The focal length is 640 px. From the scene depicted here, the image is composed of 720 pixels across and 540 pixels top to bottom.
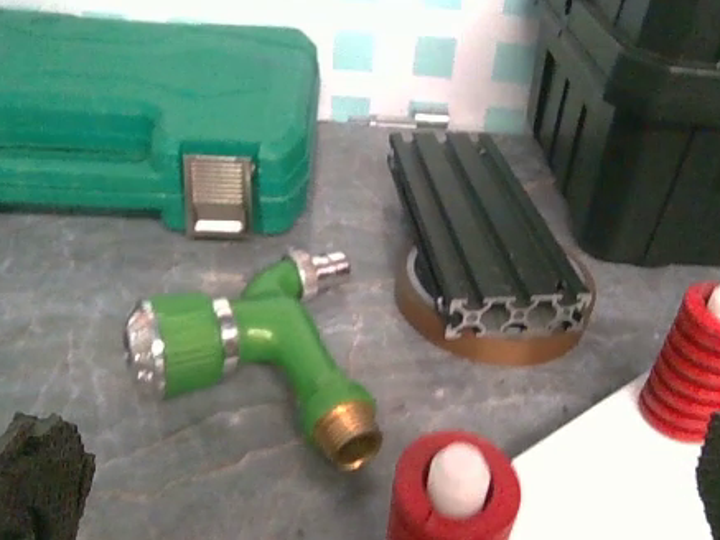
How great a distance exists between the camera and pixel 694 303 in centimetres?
20.8

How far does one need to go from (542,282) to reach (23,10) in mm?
408

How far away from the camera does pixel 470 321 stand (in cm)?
26.3

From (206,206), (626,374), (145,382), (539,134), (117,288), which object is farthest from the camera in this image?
(539,134)

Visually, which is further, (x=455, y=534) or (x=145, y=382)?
(x=145, y=382)

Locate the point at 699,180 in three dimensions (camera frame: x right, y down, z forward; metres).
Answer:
(0.163, -0.043, 0.298)

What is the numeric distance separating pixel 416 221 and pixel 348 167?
11.3 cm

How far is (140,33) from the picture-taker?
0.43m

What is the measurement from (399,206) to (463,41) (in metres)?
0.16

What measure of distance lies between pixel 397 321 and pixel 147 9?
322 mm

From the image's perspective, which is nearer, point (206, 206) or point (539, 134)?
point (206, 206)

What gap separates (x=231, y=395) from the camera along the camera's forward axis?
0.850 feet

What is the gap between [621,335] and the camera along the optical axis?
297mm

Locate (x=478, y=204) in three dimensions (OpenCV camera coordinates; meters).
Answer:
(0.060, -0.033, 0.322)

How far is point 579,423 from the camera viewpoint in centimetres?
23.2

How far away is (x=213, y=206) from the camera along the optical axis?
1.095ft

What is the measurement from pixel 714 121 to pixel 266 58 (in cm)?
26.9

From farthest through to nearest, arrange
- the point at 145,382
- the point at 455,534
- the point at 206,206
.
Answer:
1. the point at 206,206
2. the point at 145,382
3. the point at 455,534

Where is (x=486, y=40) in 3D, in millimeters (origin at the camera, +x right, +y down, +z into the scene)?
(93, -169, 463)

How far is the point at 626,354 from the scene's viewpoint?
0.29 m

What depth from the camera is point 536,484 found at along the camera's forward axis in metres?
0.21

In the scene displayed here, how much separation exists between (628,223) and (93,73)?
311 mm

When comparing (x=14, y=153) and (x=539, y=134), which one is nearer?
(x=14, y=153)
